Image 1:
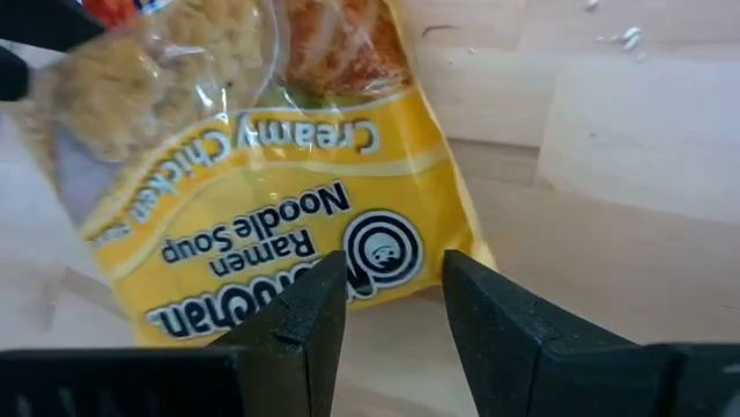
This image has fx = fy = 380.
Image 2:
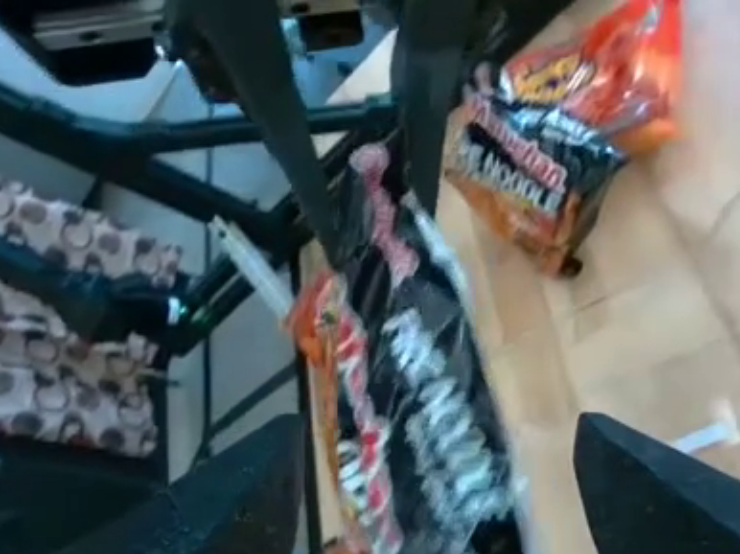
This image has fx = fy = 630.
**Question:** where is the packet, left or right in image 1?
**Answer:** left

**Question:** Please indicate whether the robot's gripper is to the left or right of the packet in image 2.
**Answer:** left

